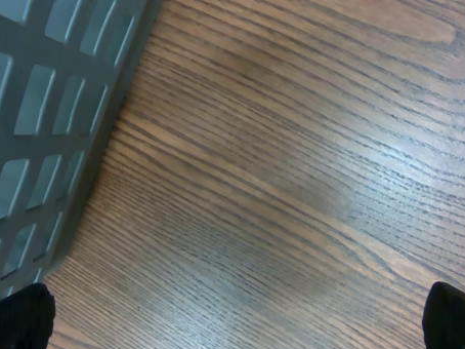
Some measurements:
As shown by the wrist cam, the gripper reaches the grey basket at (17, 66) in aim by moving up.
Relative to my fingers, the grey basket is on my left.
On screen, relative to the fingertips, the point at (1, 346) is lower.
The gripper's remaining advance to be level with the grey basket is 5.8 centimetres.
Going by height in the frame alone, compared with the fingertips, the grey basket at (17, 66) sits higher.
